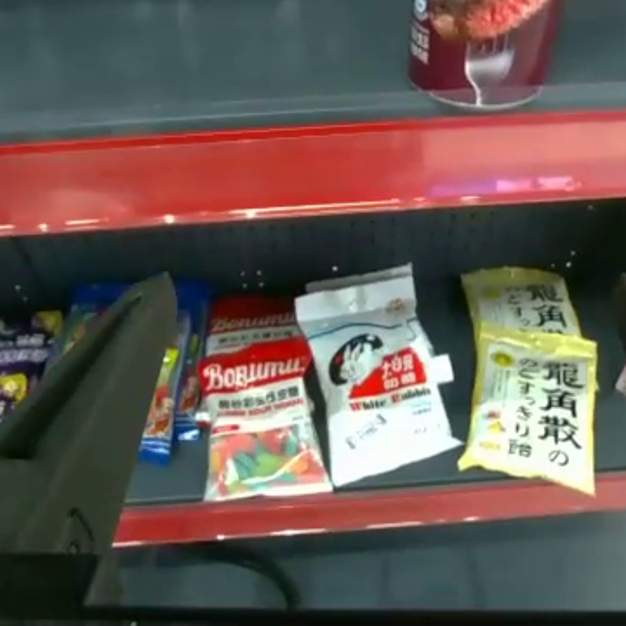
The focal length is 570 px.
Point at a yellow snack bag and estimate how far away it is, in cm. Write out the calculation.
Location: (536, 367)
Edges: (473, 399), (592, 416)
Apparent size = √((592 − 473)² + (416 − 399)²) = 120 px
True size ≈ 12.3 cm
Distance = focal length × true size ÷ apparent size = 570 × 12.3 ÷ 120 = 58.4 cm
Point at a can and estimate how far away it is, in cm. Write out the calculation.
Location: (479, 61)
Edges: (411, 55), (548, 55)
Apparent size = 548 − 411 = 137 px
True size ≈ 5.9 cm
Distance = focal length × true size ÷ apparent size = 570 × 5.9 ÷ 137 = 24.5 cm
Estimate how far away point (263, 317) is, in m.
0.70
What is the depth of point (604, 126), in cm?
25.5
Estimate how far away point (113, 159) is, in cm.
24.3
